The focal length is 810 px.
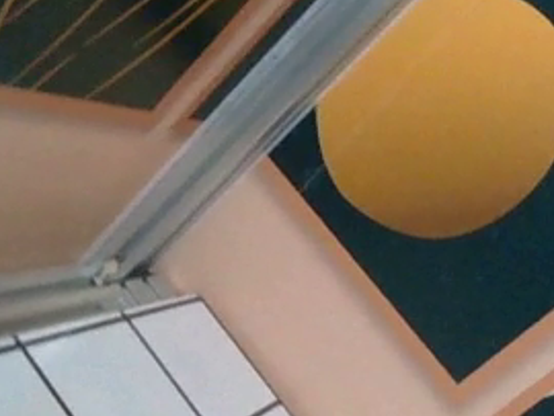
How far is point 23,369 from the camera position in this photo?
431 millimetres

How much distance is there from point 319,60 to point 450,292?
7.20 inches

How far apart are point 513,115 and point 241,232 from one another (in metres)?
0.22

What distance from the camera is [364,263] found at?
0.58m

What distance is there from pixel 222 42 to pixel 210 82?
4.0 centimetres

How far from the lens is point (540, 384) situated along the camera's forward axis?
1.742ft

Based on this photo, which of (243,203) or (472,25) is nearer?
(472,25)

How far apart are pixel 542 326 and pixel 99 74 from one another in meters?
0.32

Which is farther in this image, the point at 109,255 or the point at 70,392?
the point at 109,255

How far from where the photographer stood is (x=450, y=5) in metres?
0.55

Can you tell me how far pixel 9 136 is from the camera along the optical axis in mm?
431

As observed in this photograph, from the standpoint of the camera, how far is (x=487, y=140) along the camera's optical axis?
1.774ft

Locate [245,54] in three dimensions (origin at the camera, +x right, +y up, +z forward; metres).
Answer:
(-0.021, 0.100, 0.541)

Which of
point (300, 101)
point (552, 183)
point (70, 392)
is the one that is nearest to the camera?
point (70, 392)

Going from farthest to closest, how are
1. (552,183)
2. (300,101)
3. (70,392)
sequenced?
(300,101) → (552,183) → (70,392)

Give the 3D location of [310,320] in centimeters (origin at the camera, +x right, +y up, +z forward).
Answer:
(2.5, -8.4, 59.7)

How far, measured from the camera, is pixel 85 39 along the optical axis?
0.41 m

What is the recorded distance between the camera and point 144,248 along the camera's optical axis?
62.5 centimetres

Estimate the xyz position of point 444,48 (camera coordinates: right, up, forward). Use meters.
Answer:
(0.113, 0.107, 0.550)

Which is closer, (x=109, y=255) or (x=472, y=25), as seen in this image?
(x=472, y=25)

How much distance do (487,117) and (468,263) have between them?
98 mm

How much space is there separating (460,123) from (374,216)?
0.09 m

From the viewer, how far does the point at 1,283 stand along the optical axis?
19.55 inches
